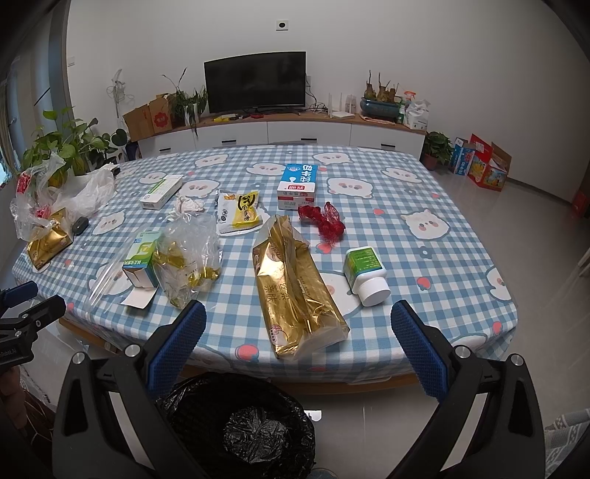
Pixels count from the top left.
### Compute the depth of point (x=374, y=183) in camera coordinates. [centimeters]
48.8 centimeters from the camera.

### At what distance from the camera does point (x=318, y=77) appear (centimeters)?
Maybe 134.6 centimeters.

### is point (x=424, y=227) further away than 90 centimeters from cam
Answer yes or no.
No.

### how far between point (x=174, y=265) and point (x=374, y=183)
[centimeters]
Around 43.2 centimeters, point to point.

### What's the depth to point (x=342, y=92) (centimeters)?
It's roughly 141.8 centimeters from the lens.

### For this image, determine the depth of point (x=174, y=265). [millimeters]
The camera is 240 millimeters from point (x=174, y=265).

